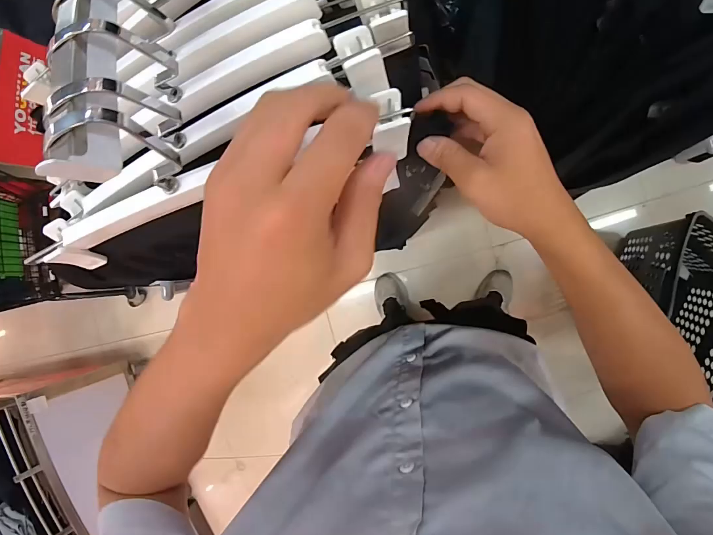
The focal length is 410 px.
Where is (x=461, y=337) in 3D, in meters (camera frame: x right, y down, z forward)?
(0.112, 0.076, 0.421)

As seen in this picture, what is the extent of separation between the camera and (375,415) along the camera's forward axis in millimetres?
320

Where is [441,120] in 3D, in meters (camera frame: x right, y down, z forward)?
(0.057, -0.098, 0.255)

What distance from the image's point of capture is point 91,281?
0.966 feet

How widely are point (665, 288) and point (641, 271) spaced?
0.197 metres

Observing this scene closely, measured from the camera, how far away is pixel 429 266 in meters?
1.356

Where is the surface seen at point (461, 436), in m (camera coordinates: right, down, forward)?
(0.080, 0.132, 0.287)

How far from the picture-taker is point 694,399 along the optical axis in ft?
0.712

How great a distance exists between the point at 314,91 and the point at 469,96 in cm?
11.6

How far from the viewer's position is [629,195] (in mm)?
1139

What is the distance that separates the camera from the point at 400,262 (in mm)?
1394

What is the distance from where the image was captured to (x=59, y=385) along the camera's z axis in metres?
1.998

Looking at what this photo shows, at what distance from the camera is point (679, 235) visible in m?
0.715

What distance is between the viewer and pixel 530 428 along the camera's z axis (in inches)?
11.51
